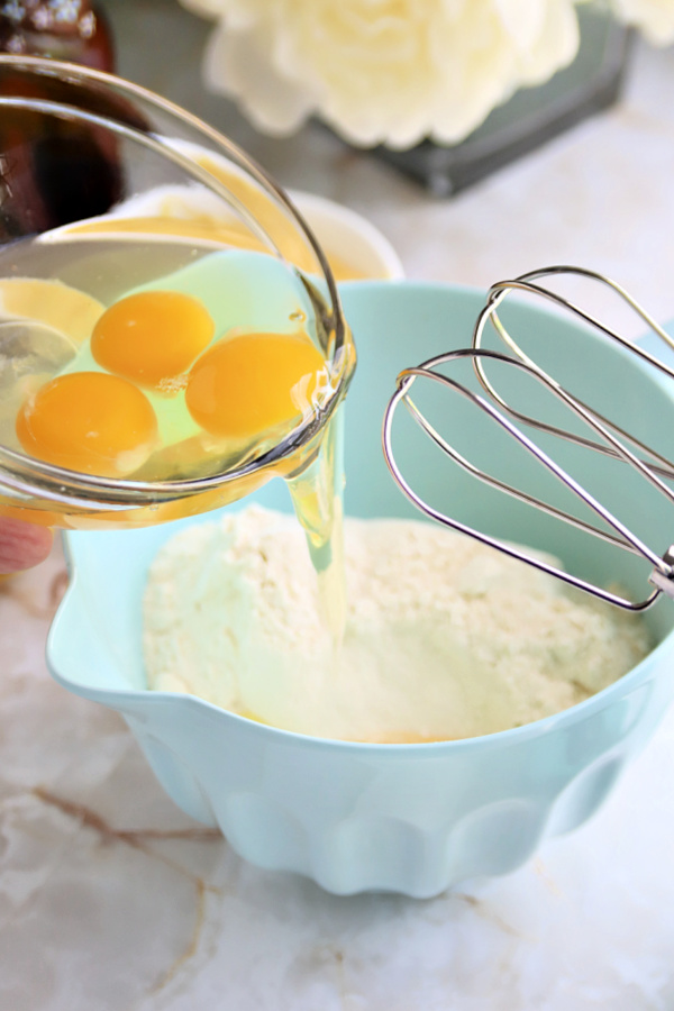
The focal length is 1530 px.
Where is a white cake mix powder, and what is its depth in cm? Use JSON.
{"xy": [395, 636], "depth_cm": 48.9}
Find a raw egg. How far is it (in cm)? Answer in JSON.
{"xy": [89, 424], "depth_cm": 45.3}
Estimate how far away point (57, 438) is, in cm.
45.1
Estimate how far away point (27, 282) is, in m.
0.478
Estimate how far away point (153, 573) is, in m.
0.513
